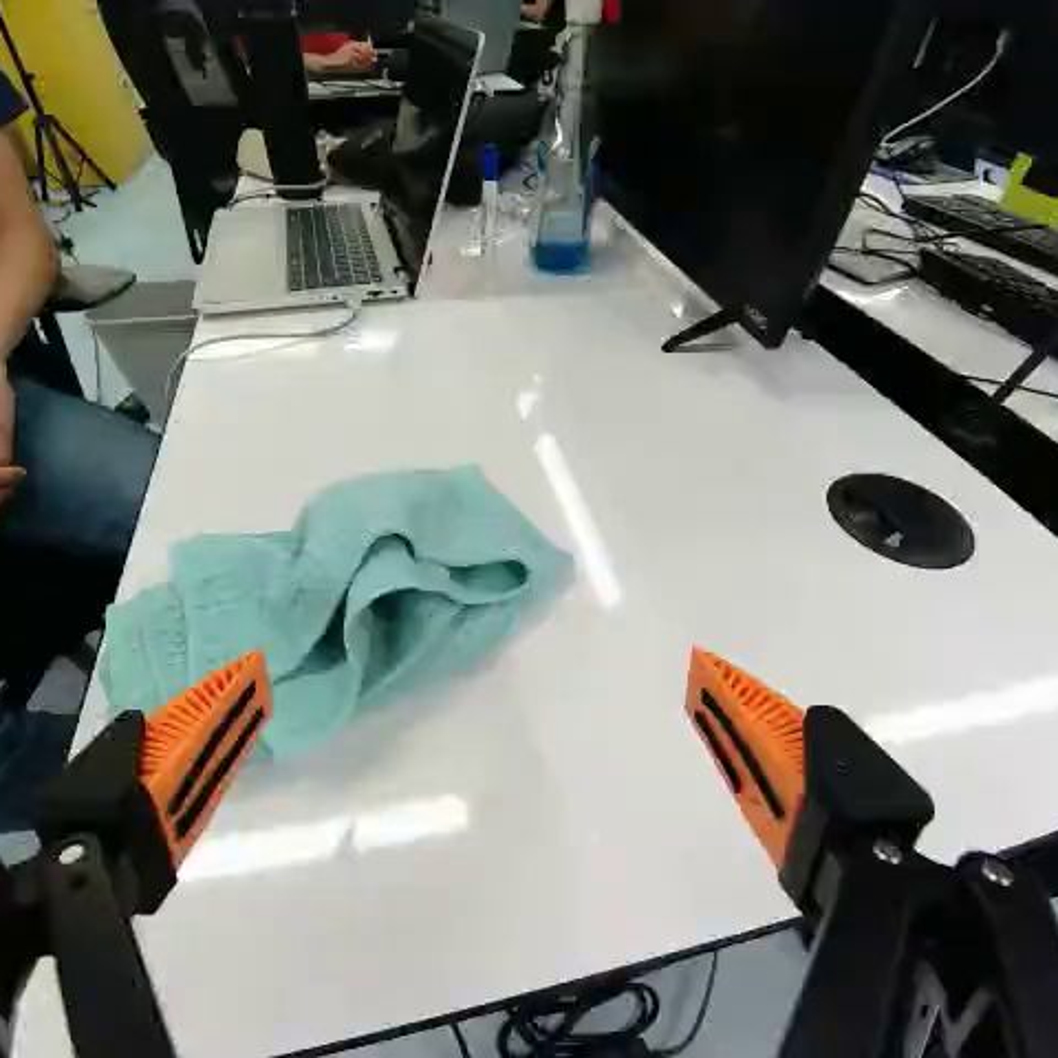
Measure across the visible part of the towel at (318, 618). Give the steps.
Real size ≈ 24.3 cm
Opposite edges: (108, 697), (541, 535)
Size in the image = √((541 - 108)² + (697 - 535)²) = 462 px
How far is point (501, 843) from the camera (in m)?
0.219
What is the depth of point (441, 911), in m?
0.203
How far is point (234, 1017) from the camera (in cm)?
18.1
